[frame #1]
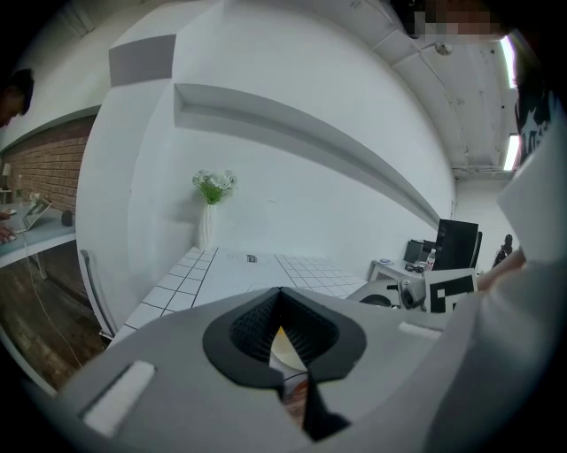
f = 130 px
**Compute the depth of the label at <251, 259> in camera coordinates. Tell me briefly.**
Depth: 59.6 centimeters.

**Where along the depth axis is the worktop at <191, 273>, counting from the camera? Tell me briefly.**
The camera is 34.8 centimeters from the worktop at <191, 273>.

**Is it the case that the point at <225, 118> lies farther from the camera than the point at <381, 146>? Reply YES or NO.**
NO.

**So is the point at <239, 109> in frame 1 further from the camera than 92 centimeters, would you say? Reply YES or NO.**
NO.

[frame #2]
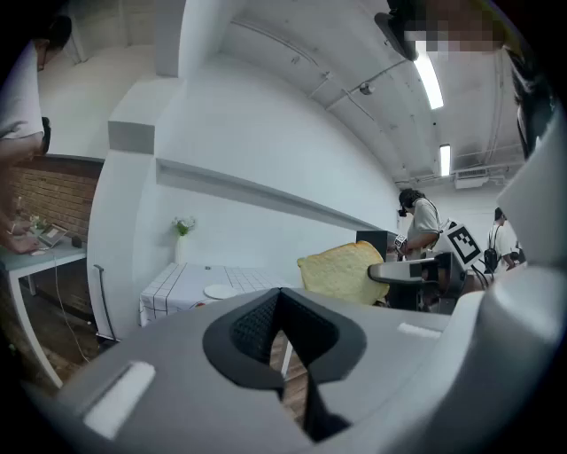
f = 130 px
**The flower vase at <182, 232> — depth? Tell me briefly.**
The camera is 82.6 centimeters from the flower vase at <182, 232>.

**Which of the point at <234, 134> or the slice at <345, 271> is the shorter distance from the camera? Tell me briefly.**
It looks like the slice at <345, 271> is nearer.

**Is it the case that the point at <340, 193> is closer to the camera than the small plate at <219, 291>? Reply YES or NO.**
NO.

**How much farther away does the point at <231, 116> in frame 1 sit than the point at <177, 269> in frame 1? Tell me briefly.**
Just about 19.8 centimeters.

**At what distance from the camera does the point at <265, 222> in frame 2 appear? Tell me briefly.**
Maybe 122.6 centimeters.

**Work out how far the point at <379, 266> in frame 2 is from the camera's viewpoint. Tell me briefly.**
It's about 17.1 centimeters away.

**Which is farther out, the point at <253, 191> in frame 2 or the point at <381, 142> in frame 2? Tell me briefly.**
Farther: the point at <381, 142> in frame 2

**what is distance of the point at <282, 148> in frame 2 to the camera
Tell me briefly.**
Its depth is about 118.1 centimeters.

